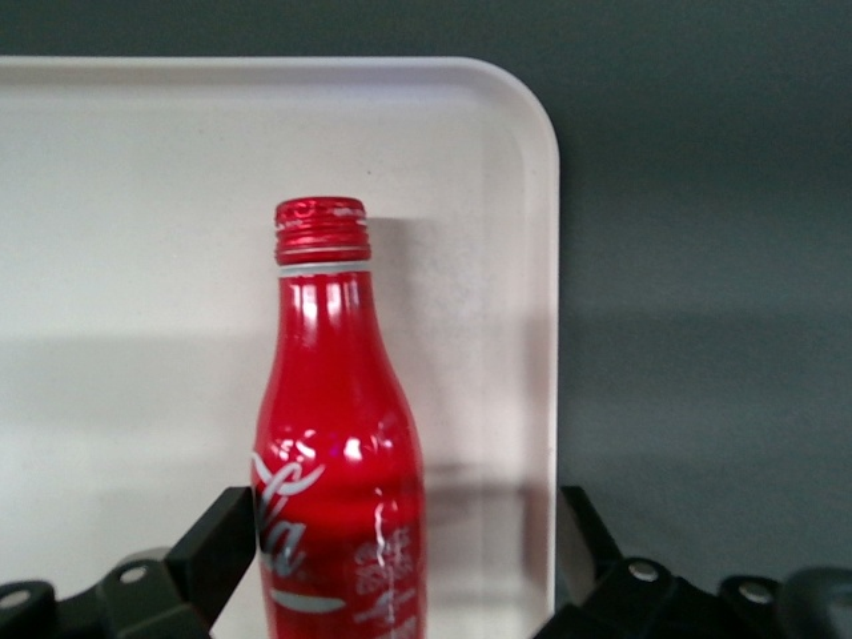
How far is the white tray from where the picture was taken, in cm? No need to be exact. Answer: 18
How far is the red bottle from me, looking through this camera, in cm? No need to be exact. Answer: 14
